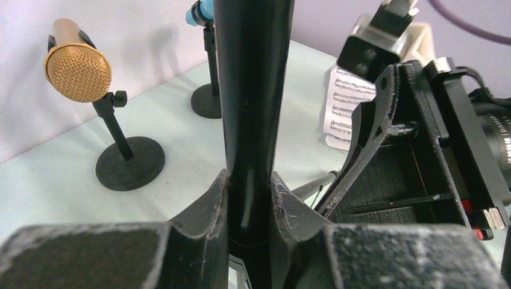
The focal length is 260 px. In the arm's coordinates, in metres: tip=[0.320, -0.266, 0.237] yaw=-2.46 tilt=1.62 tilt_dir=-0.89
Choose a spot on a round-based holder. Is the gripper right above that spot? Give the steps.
Round-based holder: at (125, 174)
Where the gripper would land: (250, 287)
Offset right in the image ~ -0.204 m
Offset up in the image ~ 0.158 m
Image right, in the arm's axes = (cos(yaw), sin(yaw)) = (cos(-2.46), sin(-2.46)) = (-0.777, -0.630)
Image up, in the arm's axes = (-sin(yaw), cos(yaw)) = (0.630, -0.777)
Move = offset right * image right + offset up * image up = -0.204 * (-0.777, -0.630) + 0.158 * (0.630, -0.777) = (0.258, 0.006) m
Target = tip + move = (0.320, -0.266) + (0.258, 0.006) = (0.578, -0.260) m
Distance to move = sqrt(0.258**2 + 0.006**2) = 0.258 m
Lined up (within 0.02 m)? 0.258 >= 0.02, so no
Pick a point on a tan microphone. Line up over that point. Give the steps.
Tan microphone: at (77, 65)
Where the gripper would land: (250, 287)
Offset right in the image ~ -0.142 m
Offset up in the image ~ 0.098 m
Image right, in the arm's axes = (cos(yaw), sin(yaw)) = (cos(-2.46), sin(-2.46)) = (-0.777, -0.630)
Image up, in the arm's axes = (-sin(yaw), cos(yaw)) = (0.630, -0.777)
Move = offset right * image right + offset up * image up = -0.142 * (-0.777, -0.630) + 0.098 * (0.630, -0.777) = (0.172, 0.013) m
Target = tip + move = (0.320, -0.266) + (0.172, 0.013) = (0.492, -0.253) m
Distance to move = sqrt(0.172**2 + 0.013**2) = 0.172 m
Lined up before moving (within 0.02 m)? 0.172 >= 0.02, so no
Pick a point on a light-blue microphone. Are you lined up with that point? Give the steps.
Light-blue microphone: at (206, 15)
Where the gripper would land: (250, 287)
Offset right in the image ~ -0.074 m
Offset up in the image ~ 0.332 m
Image right, in the arm's axes = (cos(yaw), sin(yaw)) = (cos(-2.46), sin(-2.46)) = (-0.777, -0.630)
Image up, in the arm's axes = (-sin(yaw), cos(yaw)) = (0.630, -0.777)
Move = offset right * image right + offset up * image up = -0.074 * (-0.777, -0.630) + 0.332 * (0.630, -0.777) = (0.267, -0.211) m
Target = tip + move = (0.320, -0.266) + (0.267, -0.211) = (0.587, -0.477) m
Distance to move = sqrt(0.267**2 + (-0.211)**2) = 0.340 m
Lined up (within 0.02 m)? 0.340 >= 0.02, so no
